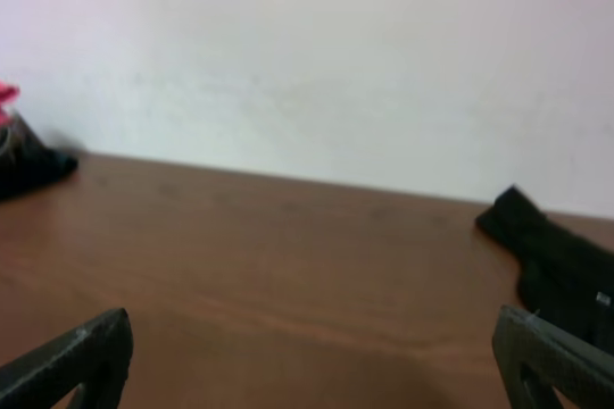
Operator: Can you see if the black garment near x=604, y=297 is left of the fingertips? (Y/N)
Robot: N
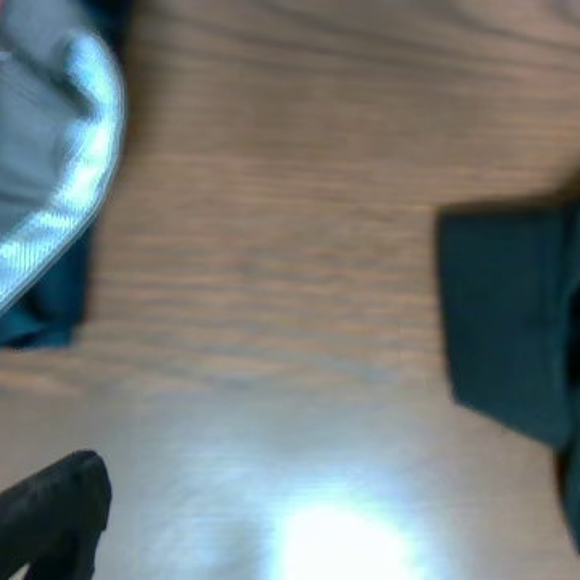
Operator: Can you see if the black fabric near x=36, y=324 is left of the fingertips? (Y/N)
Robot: Y
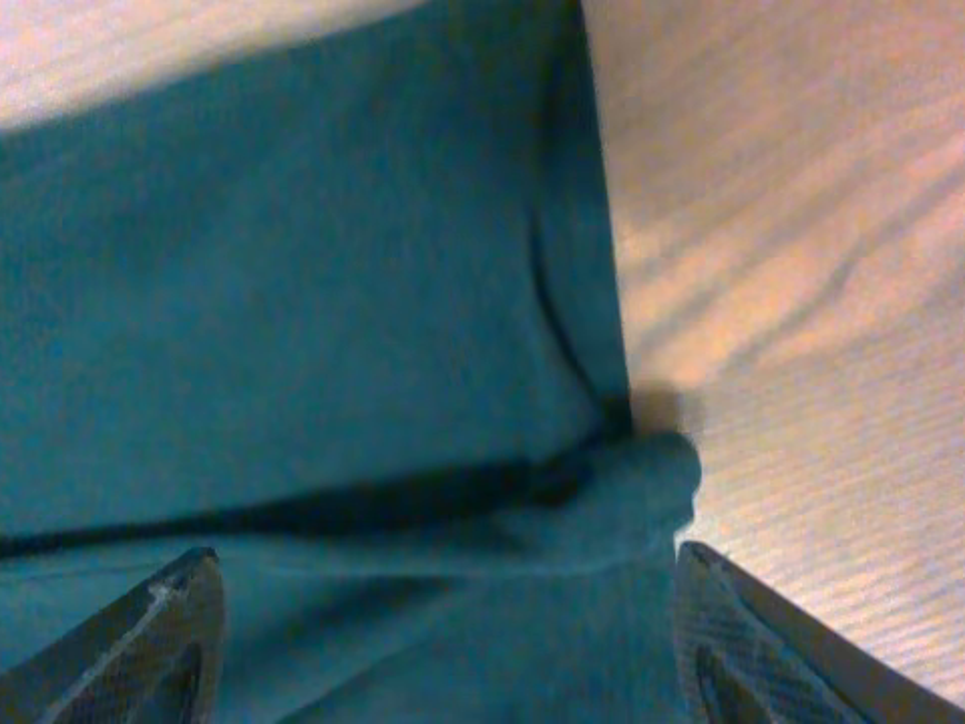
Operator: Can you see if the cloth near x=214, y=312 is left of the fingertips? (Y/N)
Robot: Y
